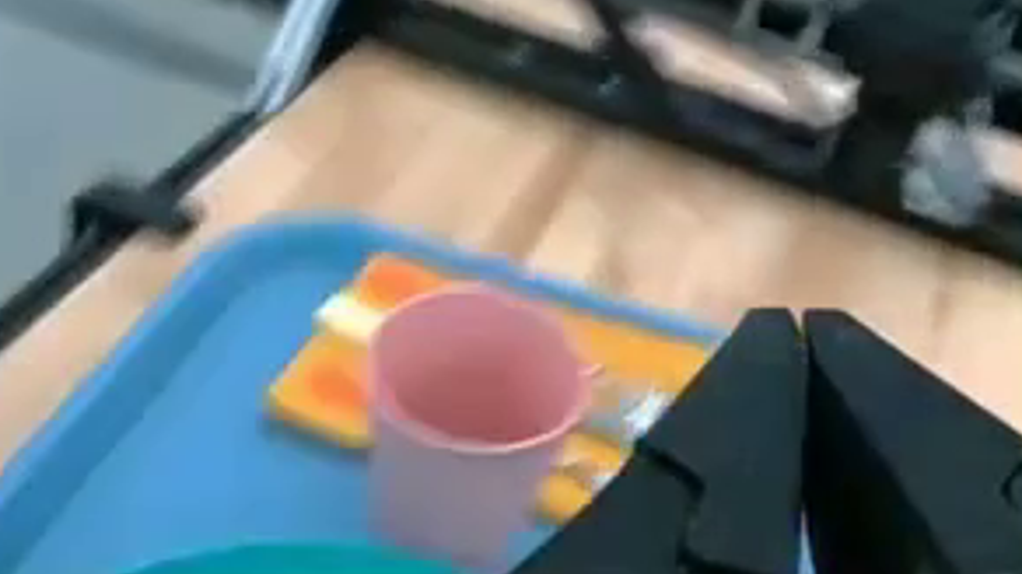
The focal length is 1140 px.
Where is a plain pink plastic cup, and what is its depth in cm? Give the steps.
Location: (477, 369)
Edge pixels: (396, 539), (514, 301)
Span in pixels = sqrt((514 - 396)**2 + (539 - 301)**2) = 266 px
Physical span ~ 9.6 cm
Distance from the camera = focal length * physical span / span in pixels = 1140 * 9.6 / 266 = 41.1 cm
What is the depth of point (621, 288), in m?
0.629
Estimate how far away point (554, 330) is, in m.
0.428
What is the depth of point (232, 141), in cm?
64.7
